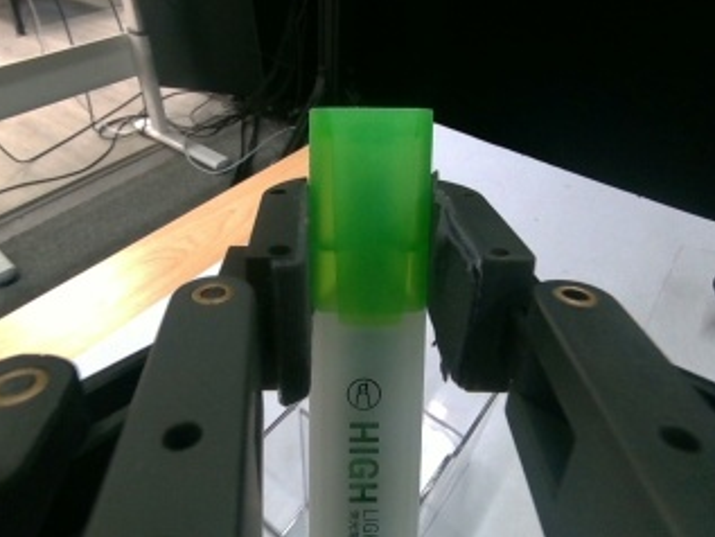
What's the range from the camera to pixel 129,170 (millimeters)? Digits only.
1695
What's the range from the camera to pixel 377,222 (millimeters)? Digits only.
101
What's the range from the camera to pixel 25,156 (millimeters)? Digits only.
1725
